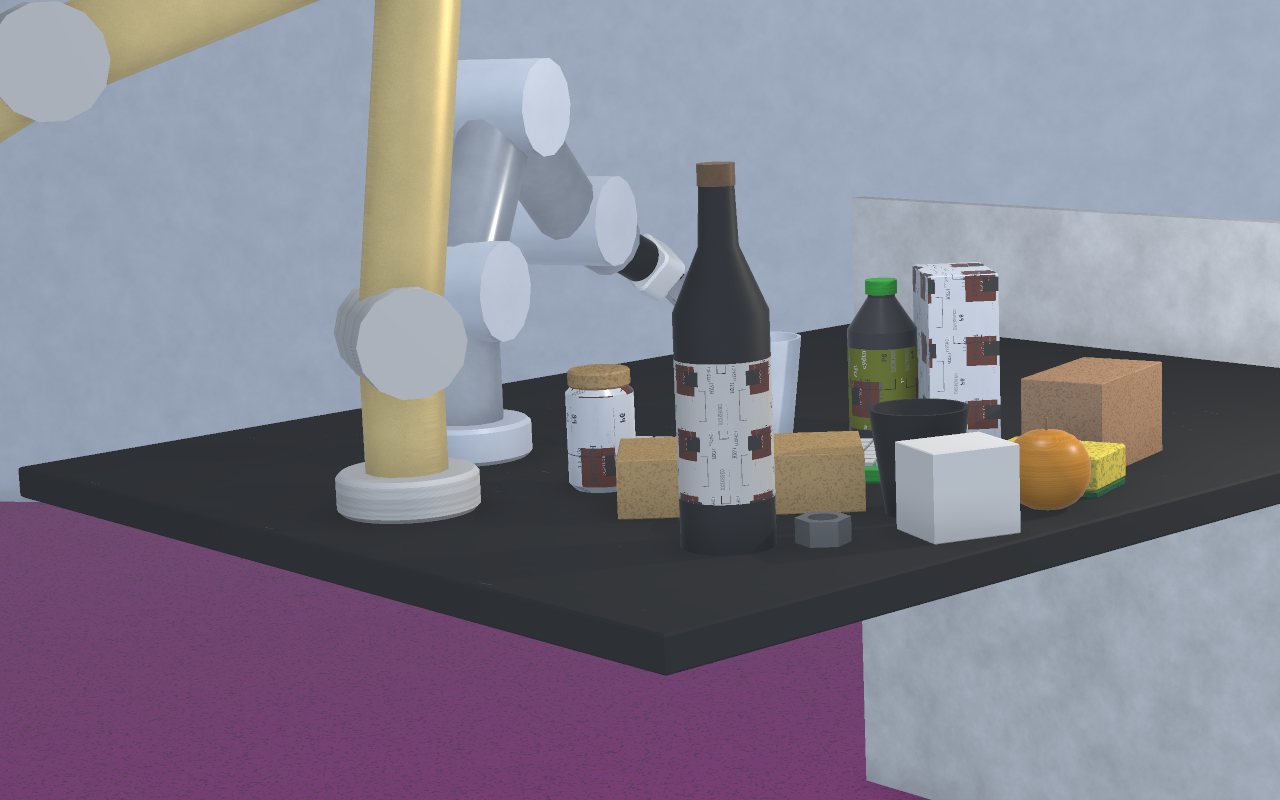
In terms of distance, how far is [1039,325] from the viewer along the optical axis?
2.972 metres

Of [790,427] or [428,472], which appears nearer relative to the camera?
[428,472]

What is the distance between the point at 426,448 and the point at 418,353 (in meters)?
0.086

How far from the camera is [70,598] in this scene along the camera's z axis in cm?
446.3

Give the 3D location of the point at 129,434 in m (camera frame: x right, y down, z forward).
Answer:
(-1.051, 0.071, 5.234)

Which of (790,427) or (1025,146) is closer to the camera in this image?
(790,427)

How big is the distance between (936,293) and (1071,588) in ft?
2.565

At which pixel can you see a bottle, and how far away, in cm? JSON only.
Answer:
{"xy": [723, 386], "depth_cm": 194.7}

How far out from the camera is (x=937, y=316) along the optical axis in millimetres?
2323

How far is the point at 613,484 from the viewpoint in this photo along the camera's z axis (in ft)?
7.273

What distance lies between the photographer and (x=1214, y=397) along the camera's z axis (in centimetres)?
256.5

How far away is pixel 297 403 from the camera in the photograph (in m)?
5.132

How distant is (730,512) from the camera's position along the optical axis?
6.441 feet

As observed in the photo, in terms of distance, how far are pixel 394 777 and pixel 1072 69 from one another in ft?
6.601

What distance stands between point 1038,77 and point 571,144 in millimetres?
900

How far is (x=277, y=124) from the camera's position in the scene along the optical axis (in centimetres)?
503.8

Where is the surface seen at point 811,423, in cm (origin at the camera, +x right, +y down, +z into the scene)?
(17.0, 2.3, 251.2)

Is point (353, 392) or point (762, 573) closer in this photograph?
point (762, 573)
